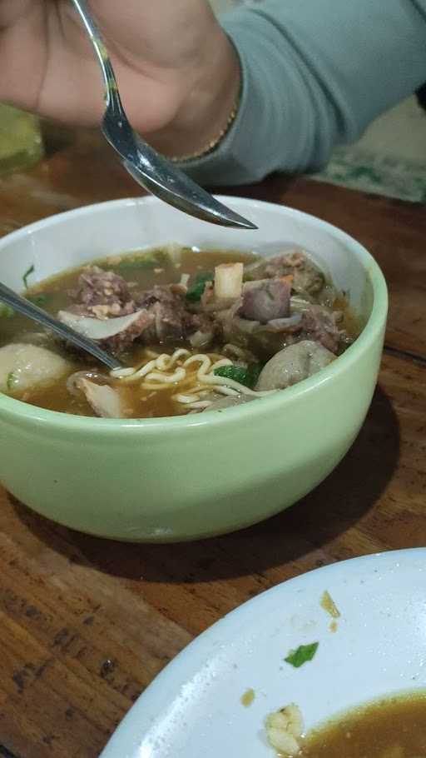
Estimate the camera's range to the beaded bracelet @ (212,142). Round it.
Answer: About 27 in.
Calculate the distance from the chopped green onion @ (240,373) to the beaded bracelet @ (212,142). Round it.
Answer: About 12 in.
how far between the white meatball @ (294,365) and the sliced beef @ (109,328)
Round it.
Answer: About 4 in.
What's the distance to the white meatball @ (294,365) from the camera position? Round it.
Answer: About 16 in.
